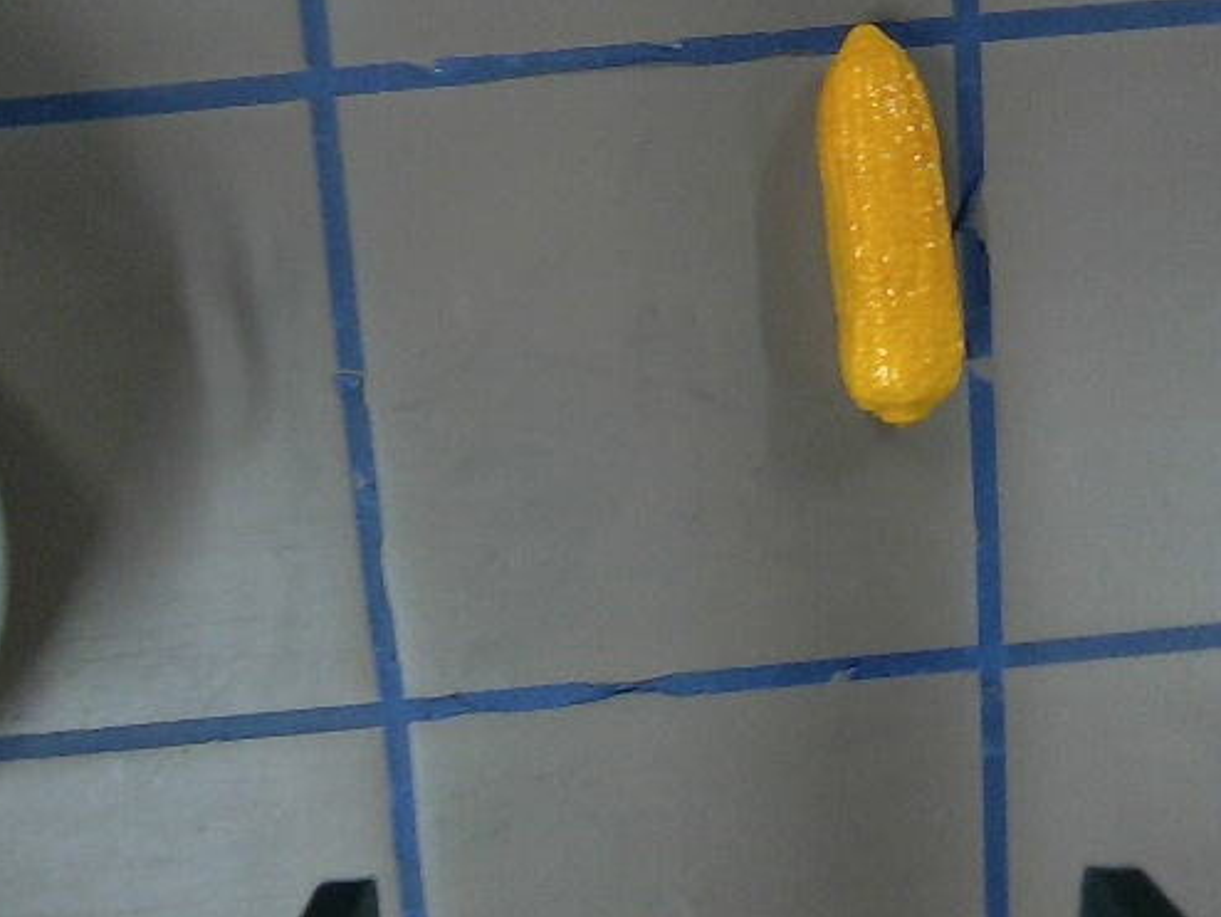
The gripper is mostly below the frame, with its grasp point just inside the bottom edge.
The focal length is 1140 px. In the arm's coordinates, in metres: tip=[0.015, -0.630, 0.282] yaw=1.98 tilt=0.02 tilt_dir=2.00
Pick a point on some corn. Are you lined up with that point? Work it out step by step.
Corn: pixel (888, 226)
Spot straight below the gripper: (655, 570)
Offset right in the image: about 0.079 m
Offset up in the image: about 0.125 m
Image right, in the arm's axes = (cos(yaw), sin(yaw)) = (cos(1.98), sin(1.98)) = (-0.398, 0.917)
Image up, in the arm's axes = (-sin(yaw), cos(yaw)) = (-0.917, -0.398)
Move = offset right * image right + offset up * image up = 0.079 * (-0.398, 0.917) + 0.125 * (-0.917, -0.398) = (-0.146, 0.023) m
Goal = tip + move = (0.015, -0.630) + (-0.146, 0.023) = (-0.131, -0.607) m
Length of the move = sqrt((-0.146)^2 + 0.023^2) = 0.148 m
Lined up (within 0.02 m)? 0.148 >= 0.02, so no
